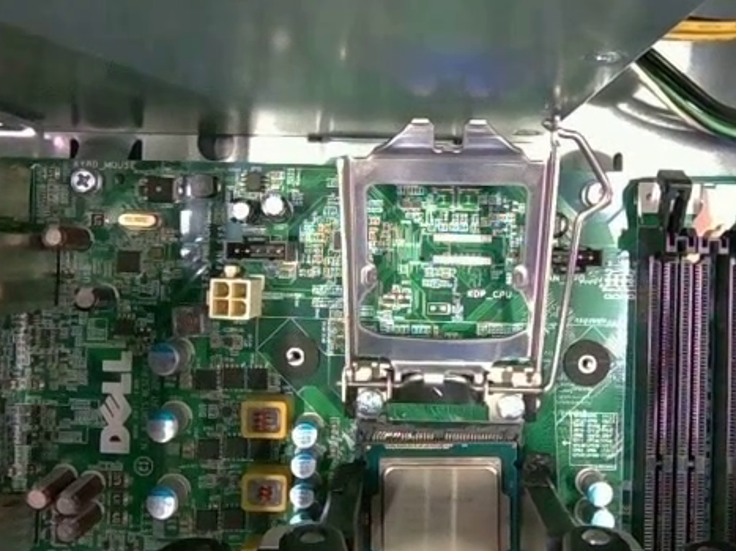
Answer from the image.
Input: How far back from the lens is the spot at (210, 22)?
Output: 84 millimetres
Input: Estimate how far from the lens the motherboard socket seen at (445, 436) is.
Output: 156 millimetres
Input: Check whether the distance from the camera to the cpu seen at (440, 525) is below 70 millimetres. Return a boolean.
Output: false
